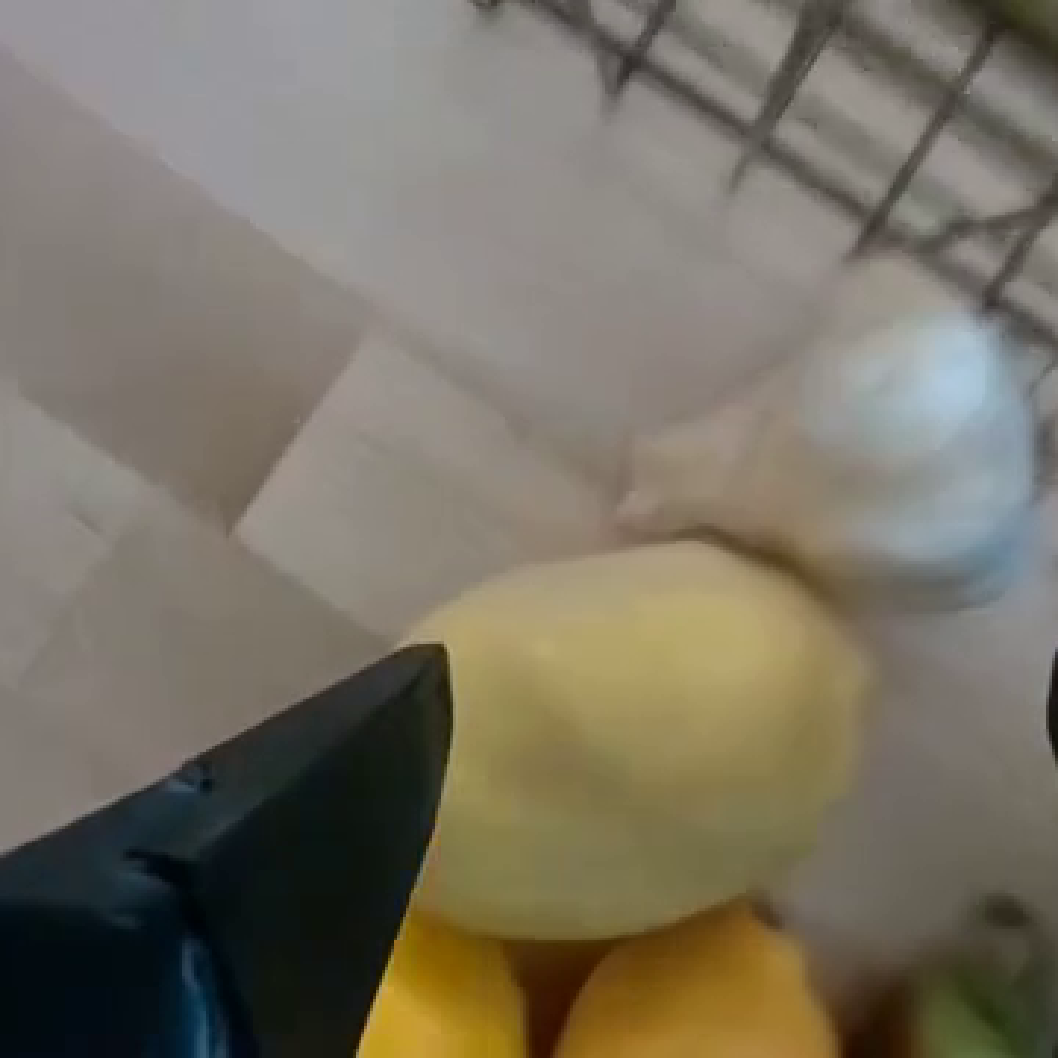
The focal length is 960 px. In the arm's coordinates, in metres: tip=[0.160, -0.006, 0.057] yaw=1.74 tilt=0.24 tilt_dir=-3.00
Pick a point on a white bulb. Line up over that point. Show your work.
White bulb: pixel (912, 454)
Going straight down, the gripper lands at: (756, 669)
Error right in the picture: about 0.023 m
Error up in the picture: about 0.026 m
Picture right, in the arm's axes = (cos(yaw), sin(yaw)) = (cos(1.74), sin(1.74)) = (-0.168, 0.986)
Picture up, in the arm's axes = (-sin(yaw), cos(yaw)) = (-0.986, -0.168)
Move = error right * picture right + error up * picture up = 0.023 * (-0.168, 0.986) + 0.026 * (-0.986, -0.168) = (-0.029, 0.018) m
Goal = tip + move = (0.160, -0.006) + (-0.029, 0.018) = (0.131, 0.012) m
Length of the move = sqrt((-0.029)^2 + 0.018^2) = 0.034 m
Lined up already (within 0.02 m)? 0.034 >= 0.02, so no
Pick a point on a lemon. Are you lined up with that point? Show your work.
Lemon: pixel (650, 739)
Going straight down, the gripper lands at: (756, 669)
Error right in the picture: about -0.013 m
Error up in the picture: about -0.009 m
Picture right, in the arm's axes = (cos(yaw), sin(yaw)) = (cos(1.74), sin(1.74)) = (-0.168, 0.986)
Picture up, in the arm's axes = (-sin(yaw), cos(yaw)) = (-0.986, -0.168)
Move = error right * picture right + error up * picture up = -0.013 * (-0.168, 0.986) + (-0.009) * (-0.986, -0.168) = (0.011, -0.011) m
Goal = tip + move = (0.160, -0.006) + (0.011, -0.011) = (0.171, -0.017) m
Length of the move = sqrt(0.011^2 + (-0.011)^2) = 0.016 m
Lined up (within 0.02 m)? 0.016 < 0.02, so yes
